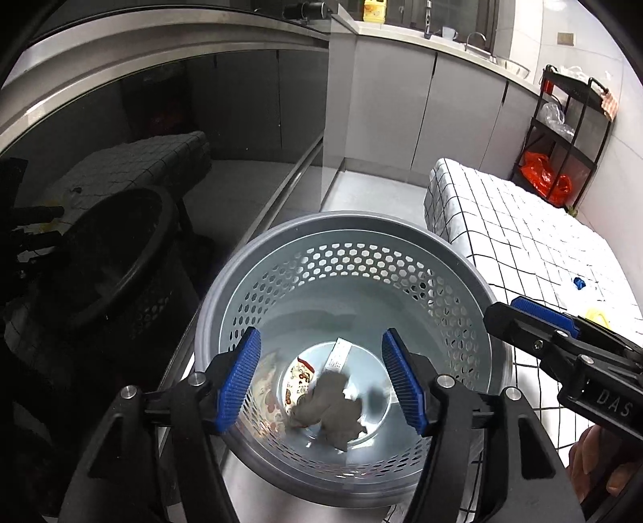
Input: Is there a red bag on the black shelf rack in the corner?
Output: Yes, there is.
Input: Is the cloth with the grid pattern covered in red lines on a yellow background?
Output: No, the cloth has black lines on a white background.
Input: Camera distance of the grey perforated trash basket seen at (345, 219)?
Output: Approximately 10.1 inches
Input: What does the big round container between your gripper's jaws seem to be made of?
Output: It seems to be made of grey plastic.
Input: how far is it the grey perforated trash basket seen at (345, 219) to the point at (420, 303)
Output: Approximately 5.4 inches
